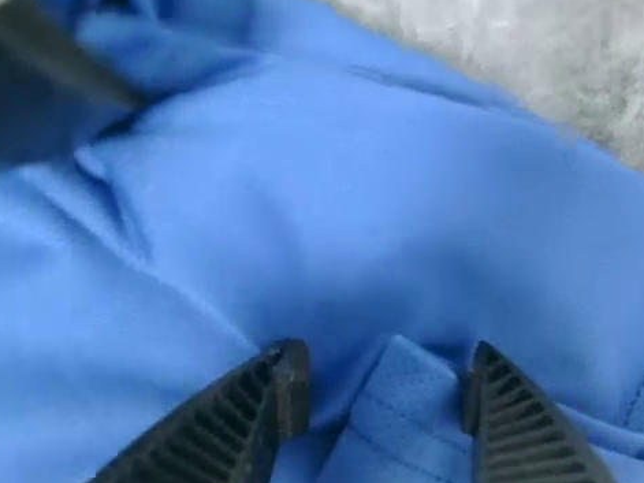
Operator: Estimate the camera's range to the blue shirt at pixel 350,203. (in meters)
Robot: It's roughly 0.129 meters from the lens.
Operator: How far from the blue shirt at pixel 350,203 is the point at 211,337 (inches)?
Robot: Approximately 1.6 inches.
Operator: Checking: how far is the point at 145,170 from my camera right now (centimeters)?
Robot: 12.4 centimeters from the camera.
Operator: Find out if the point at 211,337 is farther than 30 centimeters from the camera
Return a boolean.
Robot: False
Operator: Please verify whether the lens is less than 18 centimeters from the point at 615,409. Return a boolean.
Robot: True
